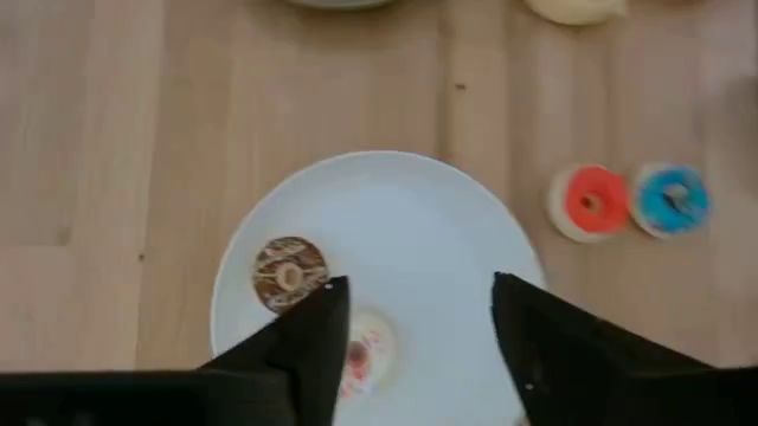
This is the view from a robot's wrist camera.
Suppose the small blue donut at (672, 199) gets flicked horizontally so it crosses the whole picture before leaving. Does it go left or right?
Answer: Left
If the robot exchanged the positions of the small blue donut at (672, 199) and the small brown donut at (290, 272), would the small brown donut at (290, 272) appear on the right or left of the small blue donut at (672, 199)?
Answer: Right
